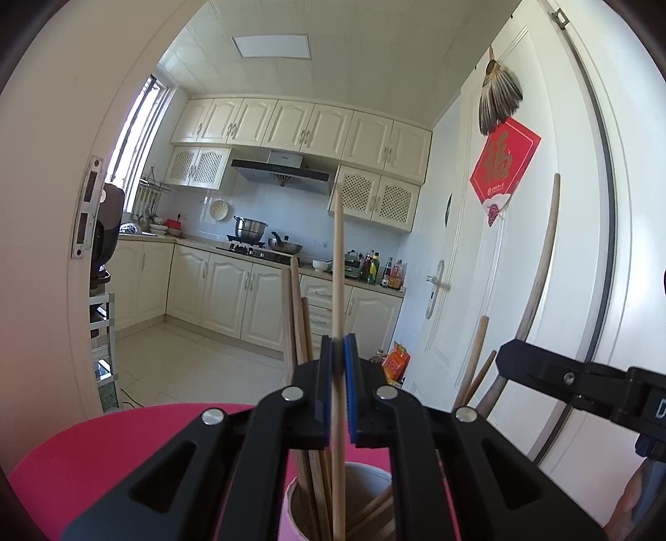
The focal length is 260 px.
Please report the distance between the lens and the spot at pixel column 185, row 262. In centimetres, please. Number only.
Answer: 197
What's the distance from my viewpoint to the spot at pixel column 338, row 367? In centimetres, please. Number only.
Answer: 11
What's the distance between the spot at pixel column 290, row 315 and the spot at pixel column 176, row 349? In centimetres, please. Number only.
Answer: 198
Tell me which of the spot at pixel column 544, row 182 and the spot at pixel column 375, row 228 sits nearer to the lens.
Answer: spot at pixel column 544, row 182
